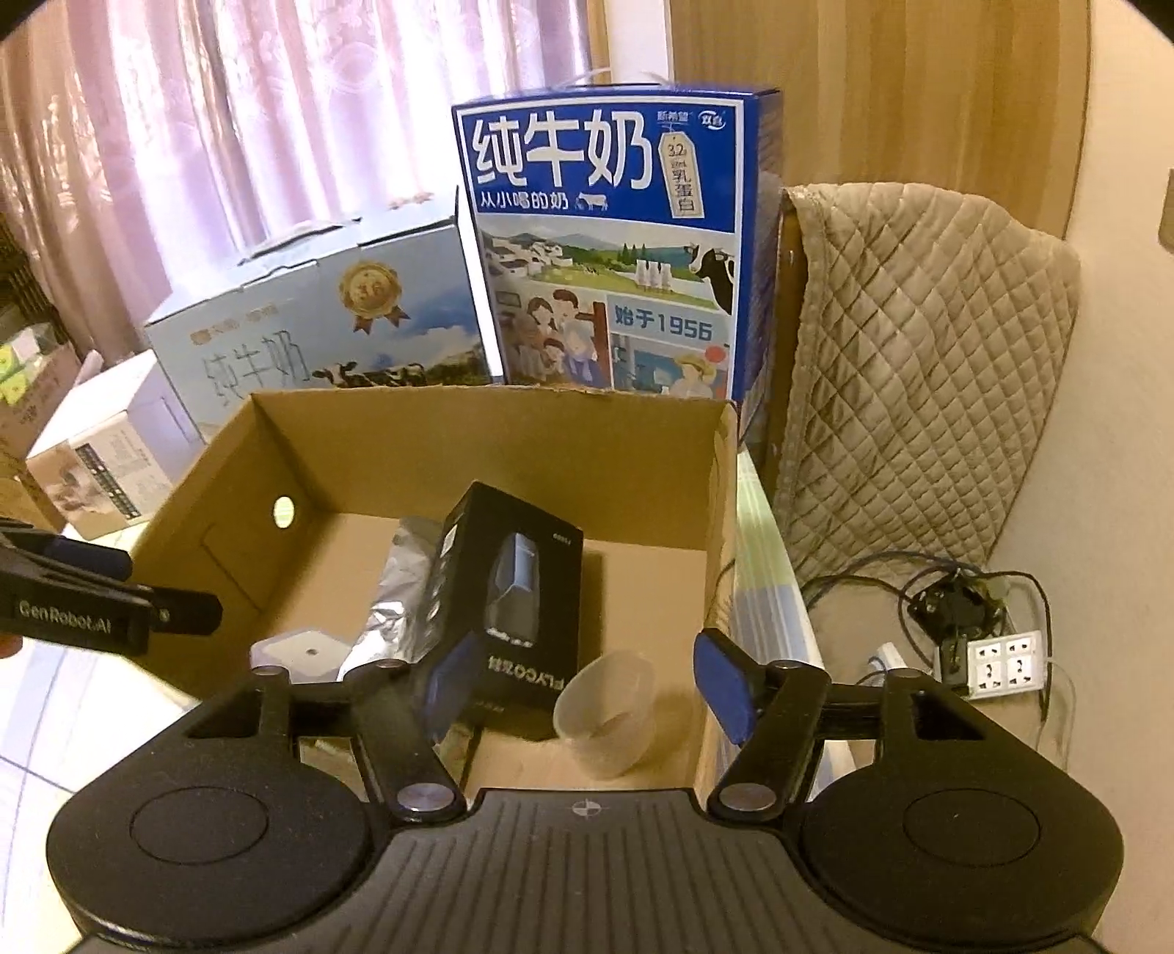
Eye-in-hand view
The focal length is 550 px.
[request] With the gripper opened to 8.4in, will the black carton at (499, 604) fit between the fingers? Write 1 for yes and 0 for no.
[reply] 1
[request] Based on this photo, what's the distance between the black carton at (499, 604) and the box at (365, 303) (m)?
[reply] 0.246m
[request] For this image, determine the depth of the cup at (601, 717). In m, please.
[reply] 0.251m
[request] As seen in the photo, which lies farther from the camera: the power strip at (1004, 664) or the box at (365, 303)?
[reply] The power strip
